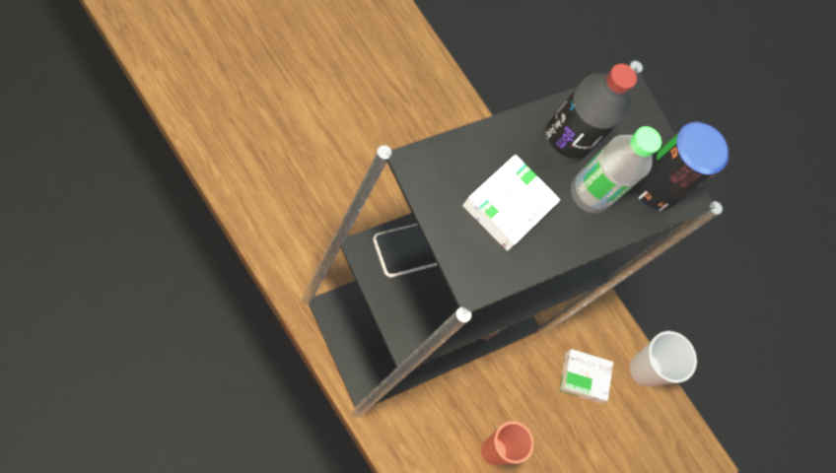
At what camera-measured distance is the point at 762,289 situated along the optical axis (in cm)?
273.7

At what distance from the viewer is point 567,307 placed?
1672 millimetres

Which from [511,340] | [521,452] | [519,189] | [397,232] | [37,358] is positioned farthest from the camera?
[37,358]

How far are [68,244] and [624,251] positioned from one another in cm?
143.1

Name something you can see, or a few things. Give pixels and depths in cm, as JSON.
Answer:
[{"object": "can", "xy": [682, 166], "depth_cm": 112.6}, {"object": "cup", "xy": [665, 359], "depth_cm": 182.2}]

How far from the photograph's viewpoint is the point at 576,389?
175.5 cm

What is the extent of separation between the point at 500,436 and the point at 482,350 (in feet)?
0.520

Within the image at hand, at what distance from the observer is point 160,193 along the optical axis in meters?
2.385

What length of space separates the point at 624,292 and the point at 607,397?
893 millimetres

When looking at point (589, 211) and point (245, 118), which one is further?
point (245, 118)

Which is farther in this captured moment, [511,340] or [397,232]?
[511,340]

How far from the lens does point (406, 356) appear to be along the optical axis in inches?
55.02

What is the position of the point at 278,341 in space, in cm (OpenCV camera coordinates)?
(-33.3, 25.1, 233.3)

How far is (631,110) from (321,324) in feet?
2.273

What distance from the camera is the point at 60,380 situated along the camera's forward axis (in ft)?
7.140

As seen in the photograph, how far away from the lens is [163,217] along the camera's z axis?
7.765 feet

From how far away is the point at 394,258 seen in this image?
1436mm

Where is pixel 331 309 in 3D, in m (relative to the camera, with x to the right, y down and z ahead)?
(-0.151, 0.129, 1.712)
